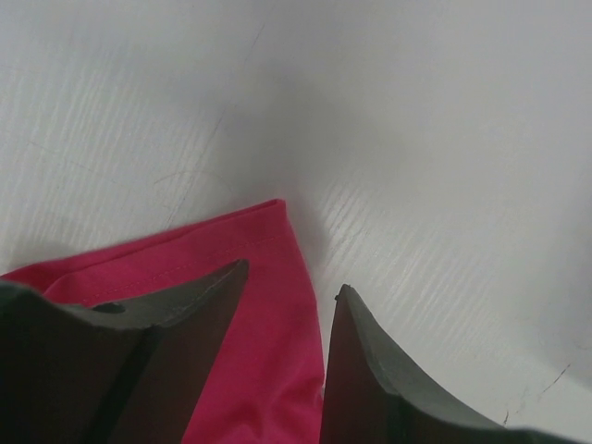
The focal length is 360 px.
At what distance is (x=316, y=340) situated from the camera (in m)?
0.177

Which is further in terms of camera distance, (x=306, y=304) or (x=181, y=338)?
(x=306, y=304)

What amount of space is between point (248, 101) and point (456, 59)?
92 millimetres

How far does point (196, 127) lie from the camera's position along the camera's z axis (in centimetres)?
15.0

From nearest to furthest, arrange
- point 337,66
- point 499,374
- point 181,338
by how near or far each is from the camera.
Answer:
point 181,338, point 337,66, point 499,374

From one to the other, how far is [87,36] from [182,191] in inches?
2.68

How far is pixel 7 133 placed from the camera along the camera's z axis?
0.462 feet

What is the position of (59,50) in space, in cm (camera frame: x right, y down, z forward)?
(-9.1, -6.7, 13.6)

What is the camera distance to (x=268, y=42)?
145 mm

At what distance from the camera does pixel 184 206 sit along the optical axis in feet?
0.516

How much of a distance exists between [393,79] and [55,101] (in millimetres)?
138

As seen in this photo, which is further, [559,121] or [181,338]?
[559,121]

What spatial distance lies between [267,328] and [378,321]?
5.7 cm

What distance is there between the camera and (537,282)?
18.9 cm

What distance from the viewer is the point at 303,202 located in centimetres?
16.3

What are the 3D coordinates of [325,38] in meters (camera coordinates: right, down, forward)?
(0.012, -0.077, 0.147)

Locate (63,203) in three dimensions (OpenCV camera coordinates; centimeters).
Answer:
(-9.8, -1.0, 15.0)

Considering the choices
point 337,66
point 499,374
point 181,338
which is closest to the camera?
point 181,338

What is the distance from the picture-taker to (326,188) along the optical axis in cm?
16.3

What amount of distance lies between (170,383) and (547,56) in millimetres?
196

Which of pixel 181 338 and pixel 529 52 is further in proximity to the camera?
pixel 529 52

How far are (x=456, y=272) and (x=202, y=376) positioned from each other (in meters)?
0.136

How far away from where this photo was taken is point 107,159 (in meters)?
0.148
